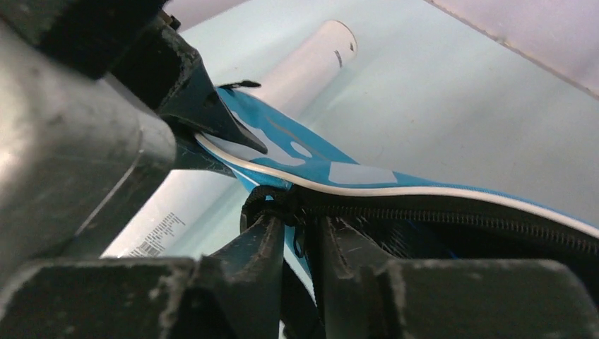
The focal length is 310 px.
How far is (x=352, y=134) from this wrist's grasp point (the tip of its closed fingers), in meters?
0.258

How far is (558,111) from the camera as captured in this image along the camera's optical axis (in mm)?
390

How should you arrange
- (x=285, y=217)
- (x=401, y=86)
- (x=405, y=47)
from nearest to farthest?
(x=285, y=217), (x=401, y=86), (x=405, y=47)

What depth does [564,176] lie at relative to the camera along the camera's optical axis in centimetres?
34.4

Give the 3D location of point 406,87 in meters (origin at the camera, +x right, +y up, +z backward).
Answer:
(0.147, 0.116, -0.426)

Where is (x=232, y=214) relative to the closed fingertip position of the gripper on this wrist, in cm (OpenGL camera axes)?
(-7.8, -3.3, -19.6)

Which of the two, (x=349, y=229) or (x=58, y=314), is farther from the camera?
(x=349, y=229)

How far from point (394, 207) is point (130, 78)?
9.6 centimetres

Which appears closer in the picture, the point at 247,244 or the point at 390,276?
the point at 390,276

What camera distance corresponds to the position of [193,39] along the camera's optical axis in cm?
50.8

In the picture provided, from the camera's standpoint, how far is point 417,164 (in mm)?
363

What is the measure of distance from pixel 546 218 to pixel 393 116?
312 mm

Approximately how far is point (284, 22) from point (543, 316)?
0.555 meters

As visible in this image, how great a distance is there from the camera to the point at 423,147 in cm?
37.4

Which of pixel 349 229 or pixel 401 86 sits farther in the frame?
pixel 401 86

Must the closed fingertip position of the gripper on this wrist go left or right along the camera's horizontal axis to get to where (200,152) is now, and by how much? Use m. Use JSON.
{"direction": "left", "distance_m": 0.047}

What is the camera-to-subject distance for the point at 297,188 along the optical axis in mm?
117

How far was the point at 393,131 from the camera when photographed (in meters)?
0.389

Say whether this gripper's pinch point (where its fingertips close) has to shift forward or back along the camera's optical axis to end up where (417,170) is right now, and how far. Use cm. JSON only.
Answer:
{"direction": "forward", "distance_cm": 21.0}

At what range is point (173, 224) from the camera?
30.3cm

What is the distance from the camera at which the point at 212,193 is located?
0.351 meters

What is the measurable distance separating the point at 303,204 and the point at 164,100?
0.198ft

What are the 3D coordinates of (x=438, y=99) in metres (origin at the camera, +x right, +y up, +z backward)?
(0.185, 0.095, -0.411)

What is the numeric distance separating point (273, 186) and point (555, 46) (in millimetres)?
510

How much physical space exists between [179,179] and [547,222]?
0.987 feet

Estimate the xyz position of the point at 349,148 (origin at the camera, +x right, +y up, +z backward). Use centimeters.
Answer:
(5.9, 2.6, -37.9)

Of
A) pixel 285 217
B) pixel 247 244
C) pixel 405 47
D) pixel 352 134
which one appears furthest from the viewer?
pixel 405 47
